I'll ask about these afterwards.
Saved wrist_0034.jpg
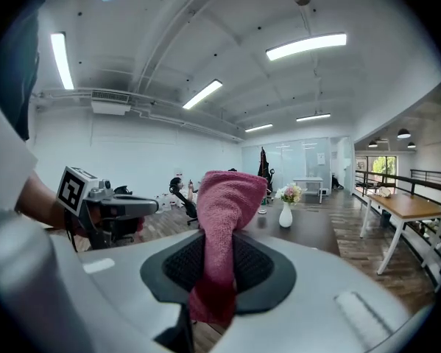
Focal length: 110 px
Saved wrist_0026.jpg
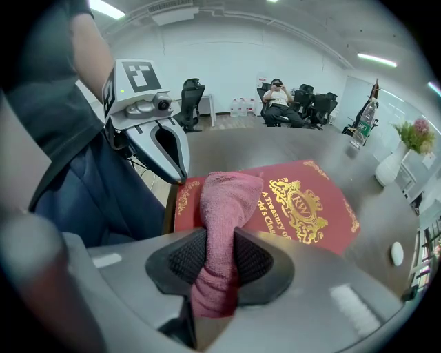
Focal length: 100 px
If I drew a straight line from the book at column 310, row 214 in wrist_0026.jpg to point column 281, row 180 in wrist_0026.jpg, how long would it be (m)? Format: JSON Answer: {"answer_m": 0.07}
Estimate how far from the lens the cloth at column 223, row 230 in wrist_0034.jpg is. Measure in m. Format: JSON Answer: {"answer_m": 0.09}
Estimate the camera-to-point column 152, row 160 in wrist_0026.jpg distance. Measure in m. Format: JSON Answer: {"answer_m": 0.12}
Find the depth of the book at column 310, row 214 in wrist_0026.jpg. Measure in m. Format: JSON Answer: {"answer_m": 0.11}
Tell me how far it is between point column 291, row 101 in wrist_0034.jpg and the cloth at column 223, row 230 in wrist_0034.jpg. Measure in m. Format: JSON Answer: {"answer_m": 4.79}
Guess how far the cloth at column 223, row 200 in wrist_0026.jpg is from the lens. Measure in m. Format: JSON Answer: {"answer_m": 0.11}
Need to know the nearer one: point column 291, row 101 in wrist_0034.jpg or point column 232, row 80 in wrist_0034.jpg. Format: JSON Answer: {"answer": "point column 232, row 80 in wrist_0034.jpg"}
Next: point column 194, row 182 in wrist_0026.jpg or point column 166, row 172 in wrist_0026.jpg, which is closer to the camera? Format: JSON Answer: {"answer": "point column 166, row 172 in wrist_0026.jpg"}
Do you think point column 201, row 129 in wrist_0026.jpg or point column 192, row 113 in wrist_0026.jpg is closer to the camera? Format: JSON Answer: {"answer": "point column 192, row 113 in wrist_0026.jpg"}
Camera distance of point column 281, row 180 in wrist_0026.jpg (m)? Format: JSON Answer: {"answer_m": 0.15}
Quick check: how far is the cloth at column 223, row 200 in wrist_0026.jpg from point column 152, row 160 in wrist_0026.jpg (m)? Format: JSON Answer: {"answer_m": 0.10}
